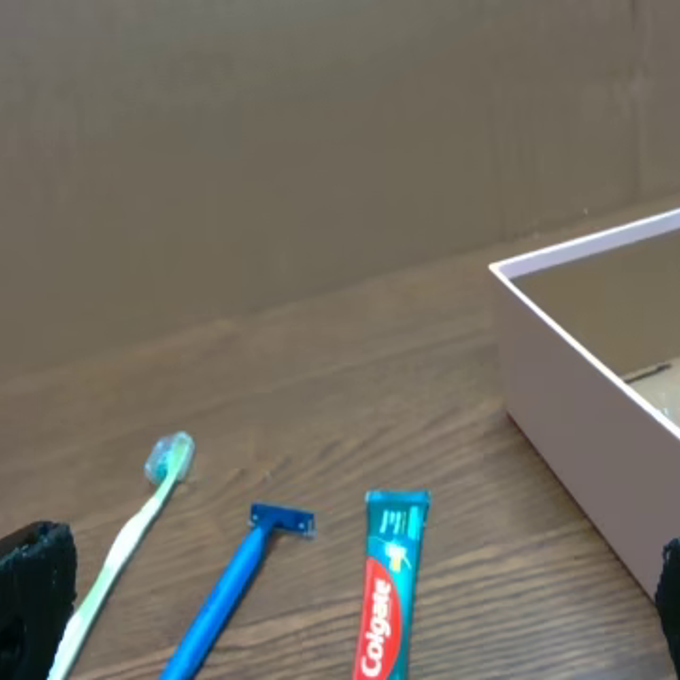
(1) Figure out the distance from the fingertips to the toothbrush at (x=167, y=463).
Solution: I estimate 0.344 m.
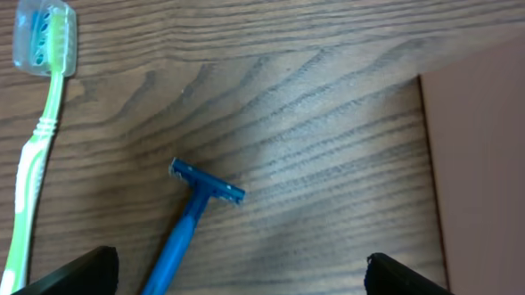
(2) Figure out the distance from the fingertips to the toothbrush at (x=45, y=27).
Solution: I estimate 0.150 m.
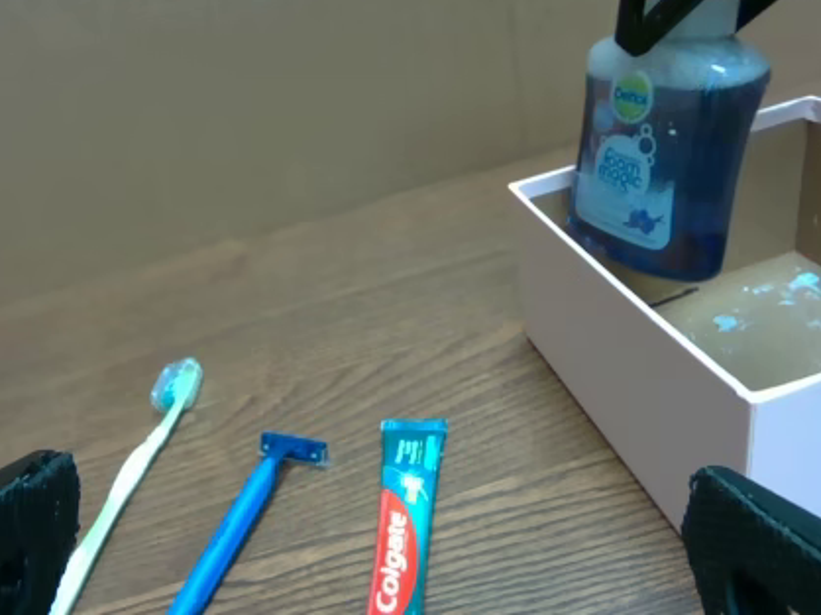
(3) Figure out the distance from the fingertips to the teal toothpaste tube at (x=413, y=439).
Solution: I estimate 0.243 m.
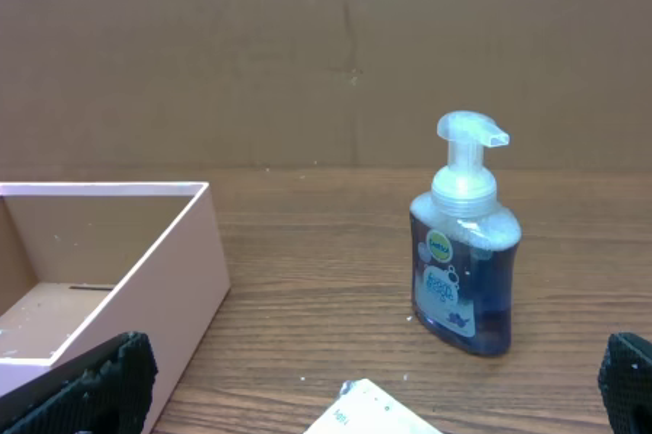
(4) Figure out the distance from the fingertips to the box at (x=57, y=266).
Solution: I estimate 0.439 m.
